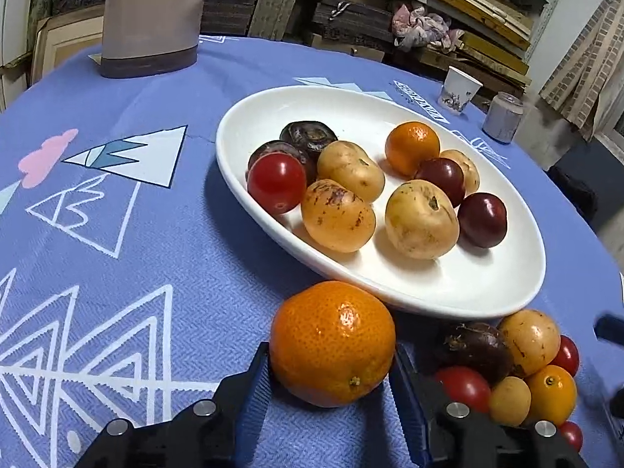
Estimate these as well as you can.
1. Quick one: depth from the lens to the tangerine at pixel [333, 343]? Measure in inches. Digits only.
3.7
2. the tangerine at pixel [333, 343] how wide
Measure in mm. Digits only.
45
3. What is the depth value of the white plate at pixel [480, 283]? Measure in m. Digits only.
0.189
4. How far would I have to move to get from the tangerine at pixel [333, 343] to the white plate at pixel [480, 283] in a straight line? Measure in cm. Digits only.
13.8
